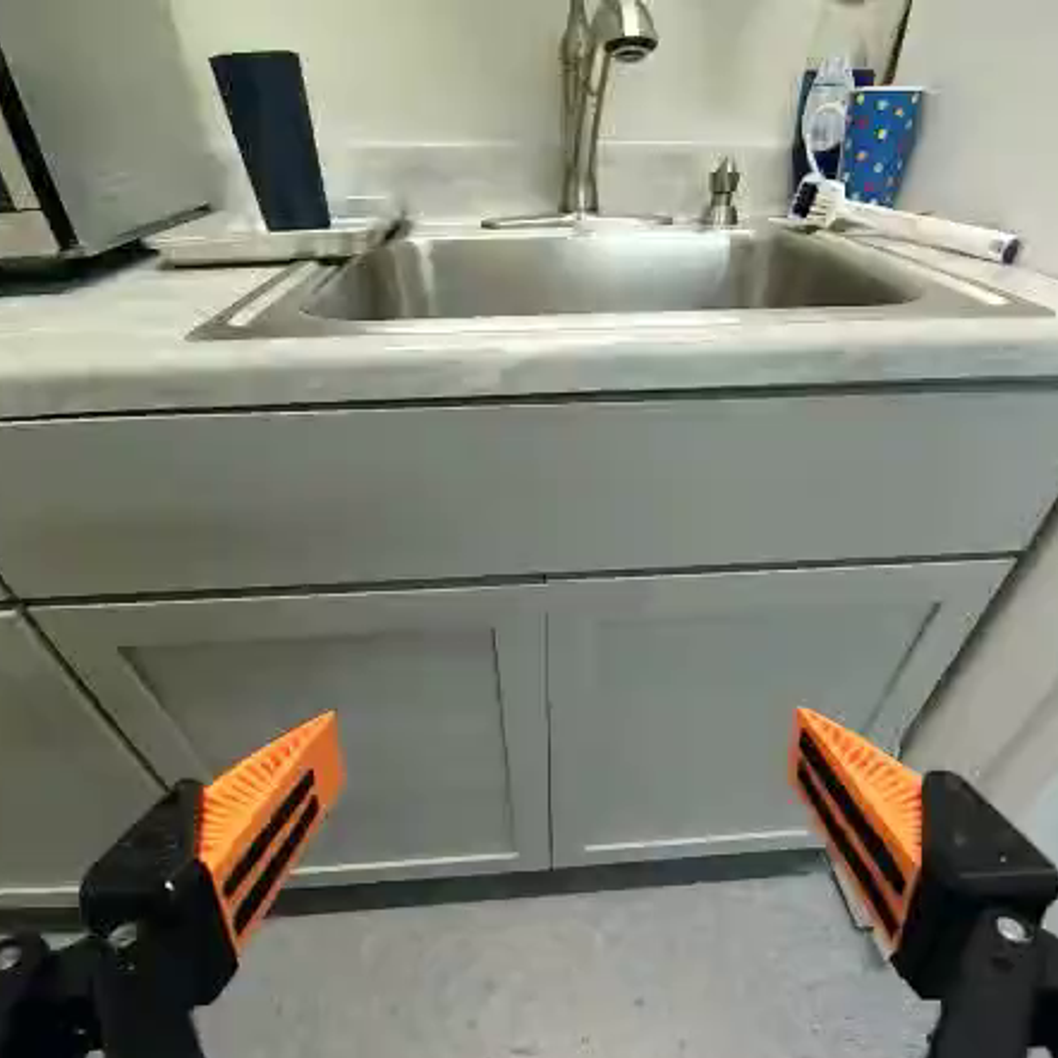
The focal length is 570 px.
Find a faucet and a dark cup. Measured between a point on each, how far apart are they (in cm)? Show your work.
Faucet: at (621, 29), depth ≈ 51.5 cm
Dark cup: at (264, 96), depth ≈ 55.2 cm
Gap in the image plane ≈ 34.8 cm
Depth gap = 55.2 − 51.5 = 3.7 cm
Straight-line distance = √(gap in the image plane² + depth gap²) = √(34.8² + 3.7²) = 35.0 cm
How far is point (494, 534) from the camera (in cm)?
47.4
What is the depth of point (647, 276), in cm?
76.9
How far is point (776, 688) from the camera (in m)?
0.664
